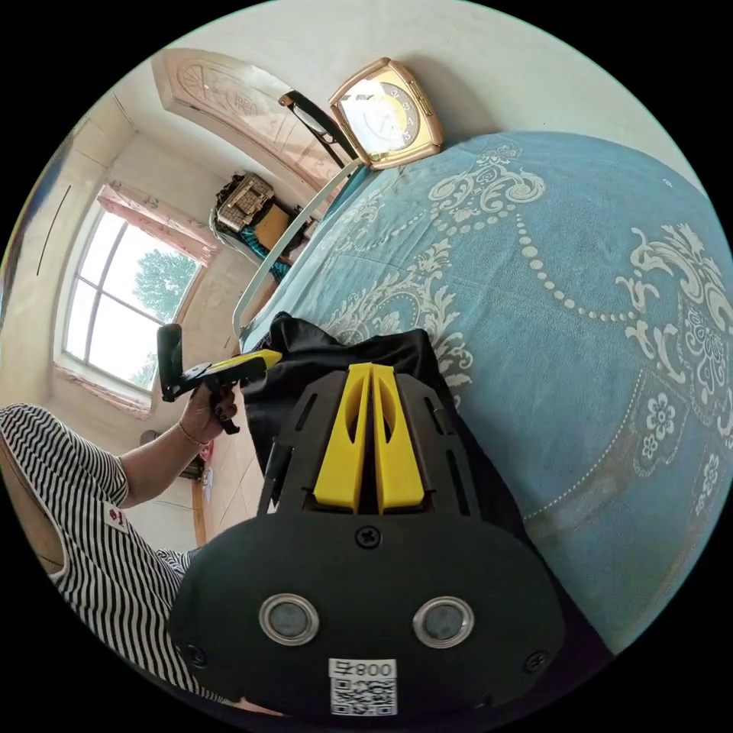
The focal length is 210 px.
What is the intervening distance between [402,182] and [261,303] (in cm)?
222.7

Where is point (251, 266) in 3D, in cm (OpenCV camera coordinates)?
(-121.5, -115.1, 195.4)

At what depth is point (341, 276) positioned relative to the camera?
0.378 meters

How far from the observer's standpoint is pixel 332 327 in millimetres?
330

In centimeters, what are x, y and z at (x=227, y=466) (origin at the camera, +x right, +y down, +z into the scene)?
(-136.4, 91.4, 177.0)

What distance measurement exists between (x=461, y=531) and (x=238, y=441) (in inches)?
83.95

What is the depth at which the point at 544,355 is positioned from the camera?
0.131 m

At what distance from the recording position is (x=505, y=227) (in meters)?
0.184

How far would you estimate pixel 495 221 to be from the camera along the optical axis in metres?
0.195

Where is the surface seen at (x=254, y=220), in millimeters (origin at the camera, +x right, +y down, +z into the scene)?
(-870, -1214, 1308)

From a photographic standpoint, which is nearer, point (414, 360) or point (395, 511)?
point (395, 511)

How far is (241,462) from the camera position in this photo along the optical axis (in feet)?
5.122

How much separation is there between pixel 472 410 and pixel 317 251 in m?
0.551

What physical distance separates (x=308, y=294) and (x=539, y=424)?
45.3cm

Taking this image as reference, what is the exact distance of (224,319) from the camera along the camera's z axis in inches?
82.96

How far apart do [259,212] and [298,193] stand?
0.390 meters

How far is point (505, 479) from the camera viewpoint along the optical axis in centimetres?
12.4

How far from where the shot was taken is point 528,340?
0.143m

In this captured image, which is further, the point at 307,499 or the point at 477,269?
the point at 477,269

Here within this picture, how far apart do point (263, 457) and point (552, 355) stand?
36.4cm

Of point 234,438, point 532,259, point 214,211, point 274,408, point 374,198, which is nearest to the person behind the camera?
point 532,259

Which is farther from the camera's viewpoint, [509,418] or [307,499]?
[509,418]

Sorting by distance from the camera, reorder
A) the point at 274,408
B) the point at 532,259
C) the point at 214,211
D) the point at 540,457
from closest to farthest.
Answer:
the point at 540,457
the point at 532,259
the point at 274,408
the point at 214,211
